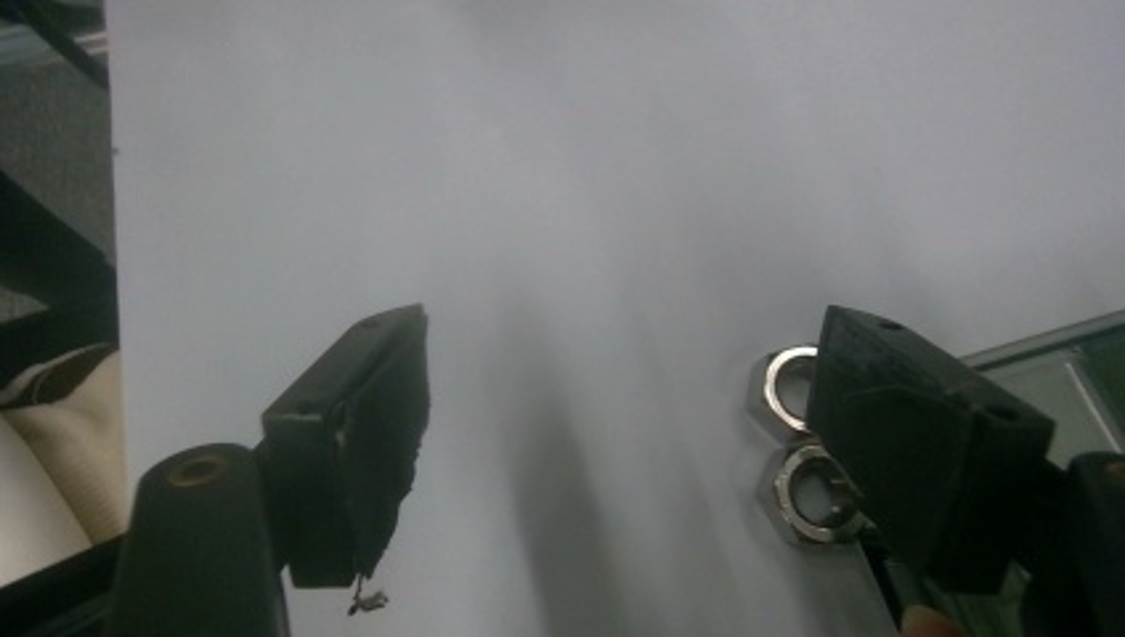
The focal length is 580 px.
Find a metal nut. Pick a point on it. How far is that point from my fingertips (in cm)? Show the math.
Where the fingertips would meet: pixel (607, 351), depth ≈ 11.2 cm
Metal nut: pixel (778, 370), depth ≈ 13.8 cm
Ahead = object depth − fingertip depth = 13.8 − 11.2 = 2.6 cm
Right of the fingertips ≈ 4.3 cm
Down from the fingertips ≈ 0.6 cm
Total distance = √(ahead² + right² + down²) = √(2.6² + 4.3² + 0.6²) = 5.1 cm
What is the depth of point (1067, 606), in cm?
6.0
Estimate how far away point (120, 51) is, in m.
0.188
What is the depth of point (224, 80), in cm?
18.3
